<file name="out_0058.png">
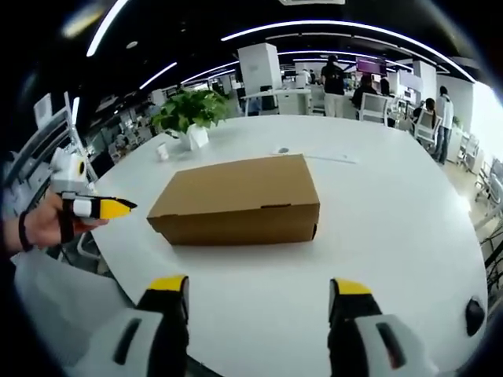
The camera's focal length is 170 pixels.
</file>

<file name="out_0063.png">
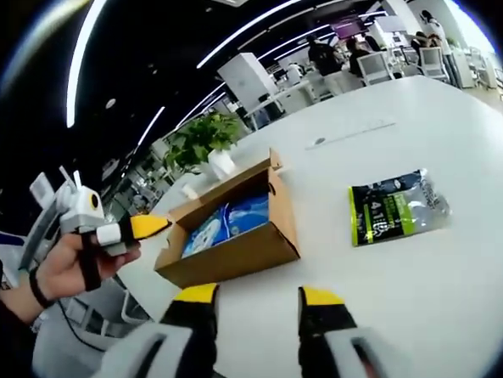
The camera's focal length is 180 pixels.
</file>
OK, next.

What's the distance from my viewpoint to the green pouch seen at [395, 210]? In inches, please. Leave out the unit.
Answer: 7.6
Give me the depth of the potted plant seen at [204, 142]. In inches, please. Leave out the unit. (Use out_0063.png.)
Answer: 27.2
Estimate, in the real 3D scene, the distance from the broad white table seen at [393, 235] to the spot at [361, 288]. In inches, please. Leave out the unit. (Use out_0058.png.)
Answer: 9.9
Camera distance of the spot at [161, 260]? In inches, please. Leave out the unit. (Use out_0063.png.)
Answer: 13.4
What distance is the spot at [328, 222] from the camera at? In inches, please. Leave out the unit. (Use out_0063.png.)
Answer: 10.4
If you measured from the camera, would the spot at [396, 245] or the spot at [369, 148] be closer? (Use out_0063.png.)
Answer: spot at [396, 245]
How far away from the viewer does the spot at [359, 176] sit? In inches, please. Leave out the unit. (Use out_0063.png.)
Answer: 11.7
